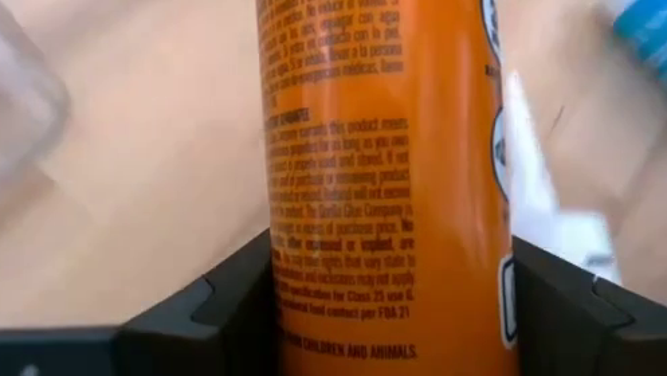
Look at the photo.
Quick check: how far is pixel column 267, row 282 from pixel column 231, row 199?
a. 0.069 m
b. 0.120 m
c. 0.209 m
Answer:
b
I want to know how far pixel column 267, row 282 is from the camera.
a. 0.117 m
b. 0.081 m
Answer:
b
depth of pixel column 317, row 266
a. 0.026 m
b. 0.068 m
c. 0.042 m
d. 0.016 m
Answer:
b
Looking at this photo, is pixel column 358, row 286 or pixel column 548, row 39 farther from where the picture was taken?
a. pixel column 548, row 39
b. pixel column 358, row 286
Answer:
a
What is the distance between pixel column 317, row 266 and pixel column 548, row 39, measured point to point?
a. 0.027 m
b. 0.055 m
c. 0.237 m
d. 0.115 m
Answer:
c
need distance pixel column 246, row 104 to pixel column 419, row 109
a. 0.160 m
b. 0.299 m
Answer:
a
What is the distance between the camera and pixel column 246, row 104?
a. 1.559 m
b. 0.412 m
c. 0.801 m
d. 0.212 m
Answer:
d
